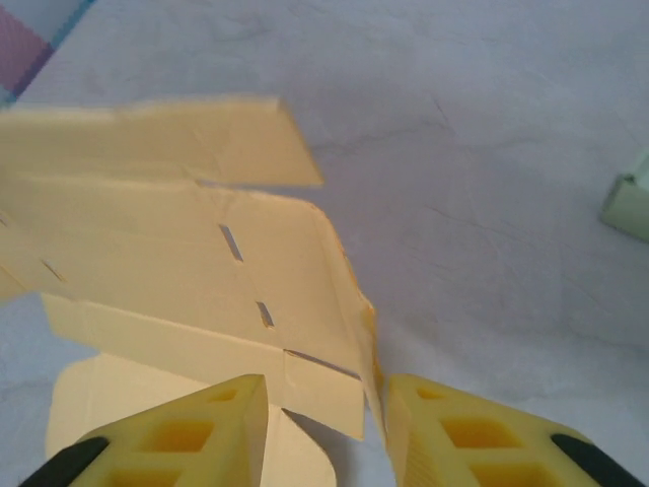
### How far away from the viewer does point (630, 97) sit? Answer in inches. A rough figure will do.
9 inches

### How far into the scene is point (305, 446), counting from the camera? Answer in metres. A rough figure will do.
0.21 metres

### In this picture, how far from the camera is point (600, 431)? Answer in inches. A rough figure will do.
7 inches

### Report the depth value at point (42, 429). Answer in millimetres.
304 millimetres

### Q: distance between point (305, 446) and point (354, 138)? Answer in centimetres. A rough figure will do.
20 centimetres

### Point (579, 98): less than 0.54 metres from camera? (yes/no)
yes

